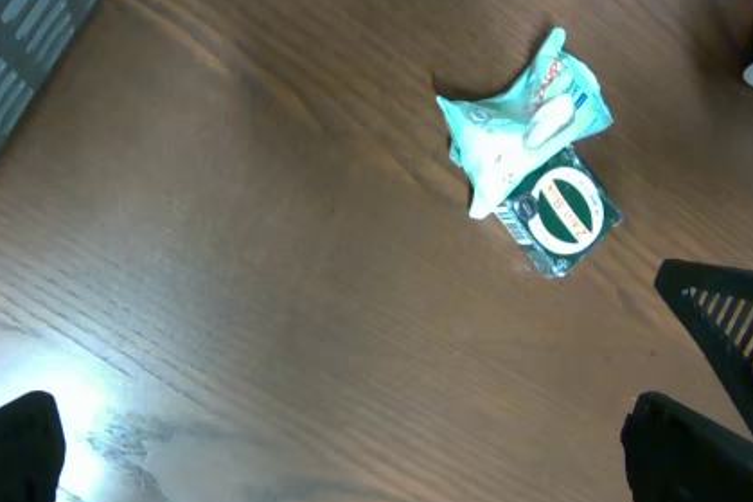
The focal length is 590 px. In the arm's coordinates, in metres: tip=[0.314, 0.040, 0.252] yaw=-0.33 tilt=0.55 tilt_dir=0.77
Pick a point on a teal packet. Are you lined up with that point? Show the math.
Teal packet: pixel (511, 128)
Going straight down, the gripper lands at: (220, 290)
Offset right in the picture ~ 0.166 m
Offset up in the picture ~ 0.098 m
Picture right, in the arm's axes = (cos(yaw), sin(yaw)) = (cos(-0.33), sin(-0.33)) = (0.946, -0.324)
Picture up, in the arm's axes = (-sin(yaw), cos(yaw)) = (0.324, 0.946)
Move = offset right * picture right + offset up * picture up = 0.166 * (0.946, -0.324) + 0.098 * (0.324, 0.946) = (0.189, 0.039) m
New position = tip + move = (0.314, 0.040) + (0.189, 0.039) = (0.503, 0.079) m
Length of the move = sqrt(0.189**2 + 0.039**2) = 0.193 m
Lined up (within 0.02 m)? 0.193 >= 0.02, so no
